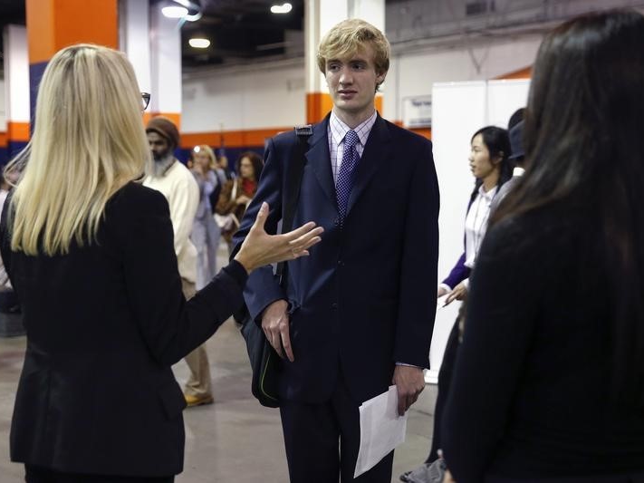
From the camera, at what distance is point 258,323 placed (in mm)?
2160

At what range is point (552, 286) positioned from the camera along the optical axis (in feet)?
3.63

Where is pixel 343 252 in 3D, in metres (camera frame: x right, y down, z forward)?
(0.06, 0.03, 2.09)

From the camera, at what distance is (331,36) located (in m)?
2.20

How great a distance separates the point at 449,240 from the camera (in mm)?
5162

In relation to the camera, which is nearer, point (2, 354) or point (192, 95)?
point (2, 354)

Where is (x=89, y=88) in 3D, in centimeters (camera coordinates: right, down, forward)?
(-45, -30, 158)

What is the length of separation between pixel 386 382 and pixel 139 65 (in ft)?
31.5

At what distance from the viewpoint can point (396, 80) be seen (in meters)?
16.8

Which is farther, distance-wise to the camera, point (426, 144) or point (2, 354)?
point (2, 354)

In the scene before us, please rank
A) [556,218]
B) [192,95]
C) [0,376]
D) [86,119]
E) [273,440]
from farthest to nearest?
[192,95] → [0,376] → [273,440] → [86,119] → [556,218]

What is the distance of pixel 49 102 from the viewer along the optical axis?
1.61 m

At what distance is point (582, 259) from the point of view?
1098 millimetres

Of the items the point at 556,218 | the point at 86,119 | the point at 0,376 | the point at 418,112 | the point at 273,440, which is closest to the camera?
the point at 556,218

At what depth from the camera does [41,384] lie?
1.59 metres

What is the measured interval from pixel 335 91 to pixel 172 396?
97 cm

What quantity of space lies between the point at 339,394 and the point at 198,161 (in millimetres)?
7520

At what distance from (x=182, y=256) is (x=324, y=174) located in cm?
237

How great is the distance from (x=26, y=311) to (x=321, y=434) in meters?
0.85

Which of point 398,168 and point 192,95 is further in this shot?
point 192,95

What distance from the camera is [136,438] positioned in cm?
157

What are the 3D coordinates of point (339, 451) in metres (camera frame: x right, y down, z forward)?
(0.05, 0.56, 2.18)

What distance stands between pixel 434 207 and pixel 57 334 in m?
1.04
